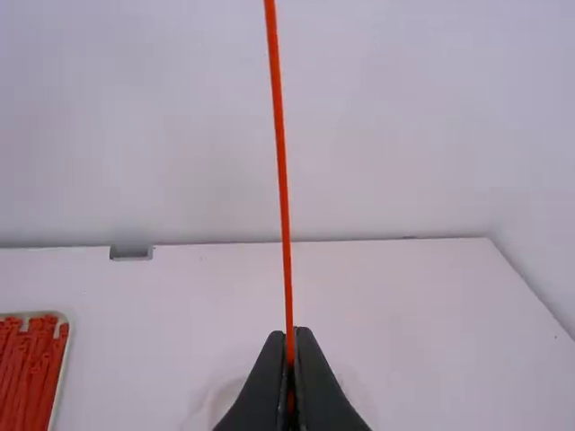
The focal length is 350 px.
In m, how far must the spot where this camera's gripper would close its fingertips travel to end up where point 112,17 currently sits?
0.429

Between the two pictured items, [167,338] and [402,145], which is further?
[402,145]

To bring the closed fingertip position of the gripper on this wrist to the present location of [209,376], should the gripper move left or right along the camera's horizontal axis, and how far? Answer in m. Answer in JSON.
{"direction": "left", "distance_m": 0.106}

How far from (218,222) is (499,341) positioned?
0.553 meters

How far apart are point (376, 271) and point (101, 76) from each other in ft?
1.808

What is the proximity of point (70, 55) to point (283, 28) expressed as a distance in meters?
0.248

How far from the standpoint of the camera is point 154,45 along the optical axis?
40.9cm

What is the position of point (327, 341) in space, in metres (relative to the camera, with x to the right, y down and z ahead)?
(0.061, 0.191, 0.550)

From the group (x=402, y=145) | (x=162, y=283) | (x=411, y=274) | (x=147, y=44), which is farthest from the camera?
(x=411, y=274)

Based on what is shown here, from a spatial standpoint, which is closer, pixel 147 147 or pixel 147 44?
pixel 147 44

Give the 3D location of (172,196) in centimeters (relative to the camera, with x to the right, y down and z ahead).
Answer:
(-18.6, -3.8, 56.8)

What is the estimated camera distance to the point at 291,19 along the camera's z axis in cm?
42.4

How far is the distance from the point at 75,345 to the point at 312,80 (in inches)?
18.69

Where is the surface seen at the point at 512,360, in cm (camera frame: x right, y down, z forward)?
(39.2, 24.7, 61.0)

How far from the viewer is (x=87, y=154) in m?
0.484

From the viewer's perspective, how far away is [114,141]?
480 mm

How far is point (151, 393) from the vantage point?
43.8 centimetres

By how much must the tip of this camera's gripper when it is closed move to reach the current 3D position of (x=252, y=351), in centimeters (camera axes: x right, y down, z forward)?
(-5.2, 15.6, 41.5)

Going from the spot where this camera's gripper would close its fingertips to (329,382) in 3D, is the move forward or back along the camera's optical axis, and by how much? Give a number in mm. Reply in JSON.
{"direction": "back", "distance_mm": 30}

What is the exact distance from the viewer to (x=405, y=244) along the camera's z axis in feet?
2.508

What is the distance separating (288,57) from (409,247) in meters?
0.485

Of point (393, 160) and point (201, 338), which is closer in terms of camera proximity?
point (201, 338)

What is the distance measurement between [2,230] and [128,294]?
22.0cm

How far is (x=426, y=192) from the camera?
70.9cm

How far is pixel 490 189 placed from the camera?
29.67 inches

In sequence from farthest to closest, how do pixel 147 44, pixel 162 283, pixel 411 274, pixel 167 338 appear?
pixel 411 274, pixel 162 283, pixel 167 338, pixel 147 44

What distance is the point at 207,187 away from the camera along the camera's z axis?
571mm
